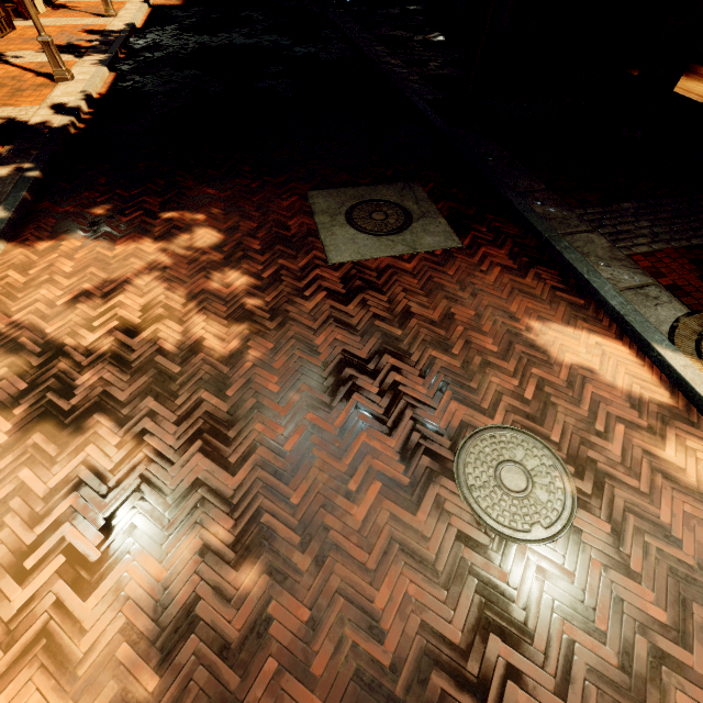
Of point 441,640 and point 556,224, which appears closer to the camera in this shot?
point 441,640

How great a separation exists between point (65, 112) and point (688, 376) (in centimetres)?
1195

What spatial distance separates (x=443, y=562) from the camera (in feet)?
8.91

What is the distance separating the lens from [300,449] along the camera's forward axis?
3250mm

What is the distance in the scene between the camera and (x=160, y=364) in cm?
381

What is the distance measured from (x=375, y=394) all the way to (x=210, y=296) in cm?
250

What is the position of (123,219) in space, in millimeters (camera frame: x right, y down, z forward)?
(-3564, -2070, 5496)

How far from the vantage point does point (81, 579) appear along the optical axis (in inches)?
102

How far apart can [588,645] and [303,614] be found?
1.98 m

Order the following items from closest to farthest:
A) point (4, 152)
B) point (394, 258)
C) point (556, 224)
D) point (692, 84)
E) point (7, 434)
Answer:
point (7, 434) < point (394, 258) < point (556, 224) < point (4, 152) < point (692, 84)

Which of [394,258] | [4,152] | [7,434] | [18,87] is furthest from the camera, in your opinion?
[18,87]

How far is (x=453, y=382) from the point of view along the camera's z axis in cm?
375

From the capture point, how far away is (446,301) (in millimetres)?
4520

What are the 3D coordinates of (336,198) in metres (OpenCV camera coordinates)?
(-0.25, -2.63, 6.03)

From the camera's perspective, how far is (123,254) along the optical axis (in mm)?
4961

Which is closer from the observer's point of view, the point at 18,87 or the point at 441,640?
the point at 441,640

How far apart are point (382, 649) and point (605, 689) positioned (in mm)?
1461

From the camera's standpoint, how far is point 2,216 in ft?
17.0

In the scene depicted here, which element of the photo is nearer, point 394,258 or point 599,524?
point 599,524

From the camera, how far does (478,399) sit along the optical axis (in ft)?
11.9

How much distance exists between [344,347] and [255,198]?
141 inches

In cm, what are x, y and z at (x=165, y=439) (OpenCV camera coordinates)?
(-173, 82, 328)

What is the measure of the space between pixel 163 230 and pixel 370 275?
3272 millimetres
